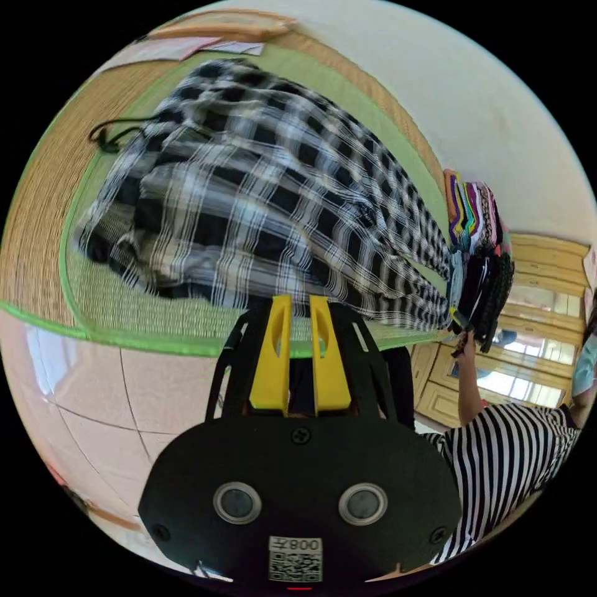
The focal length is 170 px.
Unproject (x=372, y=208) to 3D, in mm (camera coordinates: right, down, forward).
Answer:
(110, -150, 239)

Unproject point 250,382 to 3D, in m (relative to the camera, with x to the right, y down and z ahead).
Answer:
(-0.022, 0.034, 0.068)

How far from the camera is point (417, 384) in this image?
130.6cm

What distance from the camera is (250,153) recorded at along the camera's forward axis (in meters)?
0.139

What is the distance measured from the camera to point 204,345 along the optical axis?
142mm

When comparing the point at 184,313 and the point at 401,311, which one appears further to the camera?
the point at 401,311

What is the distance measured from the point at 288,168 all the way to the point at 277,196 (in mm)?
42

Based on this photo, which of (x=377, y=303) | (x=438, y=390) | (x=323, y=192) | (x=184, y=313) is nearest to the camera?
(x=184, y=313)

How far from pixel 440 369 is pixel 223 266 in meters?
1.683

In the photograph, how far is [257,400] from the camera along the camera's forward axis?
62mm

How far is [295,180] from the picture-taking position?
171mm

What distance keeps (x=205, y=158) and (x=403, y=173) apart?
423 millimetres

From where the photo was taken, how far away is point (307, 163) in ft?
0.577

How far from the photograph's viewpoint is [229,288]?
149mm

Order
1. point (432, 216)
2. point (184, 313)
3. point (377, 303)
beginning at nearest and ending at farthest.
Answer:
point (184, 313) < point (377, 303) < point (432, 216)

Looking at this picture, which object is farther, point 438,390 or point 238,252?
point 438,390

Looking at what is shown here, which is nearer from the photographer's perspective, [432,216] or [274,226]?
[274,226]

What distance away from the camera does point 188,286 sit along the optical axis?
130 mm

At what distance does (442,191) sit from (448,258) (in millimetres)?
310

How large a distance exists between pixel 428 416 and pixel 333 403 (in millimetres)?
1845

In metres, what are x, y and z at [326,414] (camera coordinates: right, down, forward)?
(0.010, 0.044, 0.061)

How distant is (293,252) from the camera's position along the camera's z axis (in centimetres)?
17.9

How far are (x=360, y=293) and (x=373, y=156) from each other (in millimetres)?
267
